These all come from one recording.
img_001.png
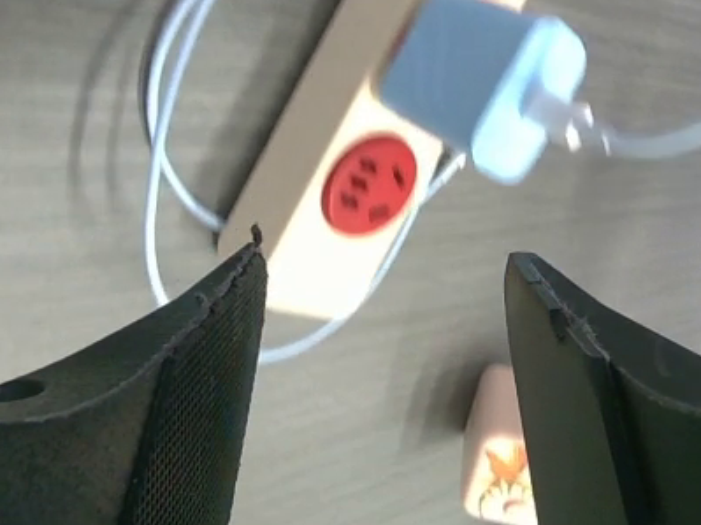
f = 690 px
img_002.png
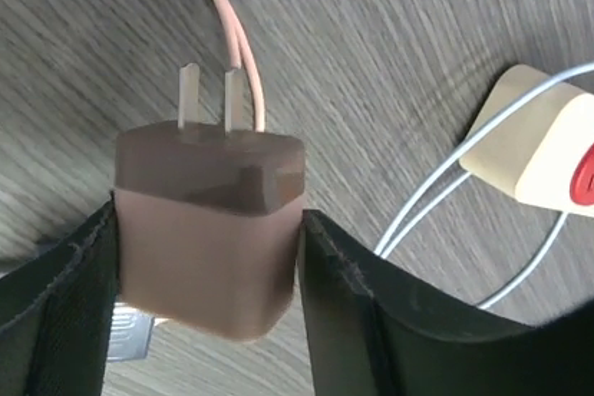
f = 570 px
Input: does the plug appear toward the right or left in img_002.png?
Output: Left.
